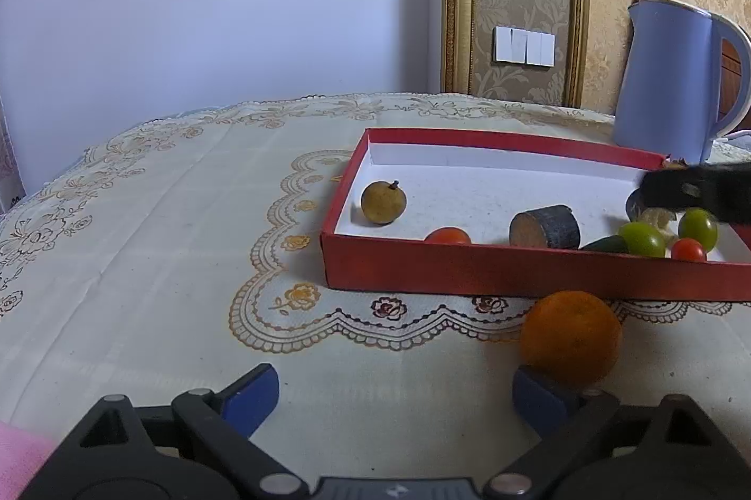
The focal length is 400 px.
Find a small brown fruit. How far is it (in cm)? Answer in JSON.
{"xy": [382, 200], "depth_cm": 24.2}
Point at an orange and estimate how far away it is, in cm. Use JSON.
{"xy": [570, 338], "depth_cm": 13.8}
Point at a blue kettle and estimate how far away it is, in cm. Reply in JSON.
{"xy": [666, 112], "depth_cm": 37.6}
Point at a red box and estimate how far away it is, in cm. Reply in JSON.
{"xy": [452, 174], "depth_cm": 31.9}
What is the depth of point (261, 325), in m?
0.180
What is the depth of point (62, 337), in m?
0.163
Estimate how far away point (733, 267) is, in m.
0.171
